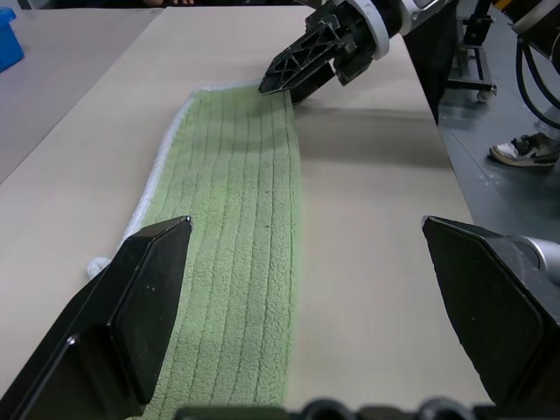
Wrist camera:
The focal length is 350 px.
How far into the scene is point (139,152), counting from the camera? Tell me briefly.
Answer:
Estimated at 306 mm.
Point (334,33) is how far from the camera? Tell me briefly.
Answer:
Around 270 mm.
More than 400 mm between the camera and point (275,175)? (Y/N)
Answer:
N
Compute the depth of point (516,288) in camera coordinates. Tell me briefly.
Answer:
Approximately 64 mm.
Please tell me whether point (485,367) or point (284,248) is farther from the camera. Tell me briefly.
Answer:
Point (284,248) is further away.
Give the depth of point (164,288) relative to the camera. Tell me briefly.
Answer:
80 mm.
How far is point (139,152) located from point (485,367)? Tell me briefly.
Answer:
About 300 mm apart.
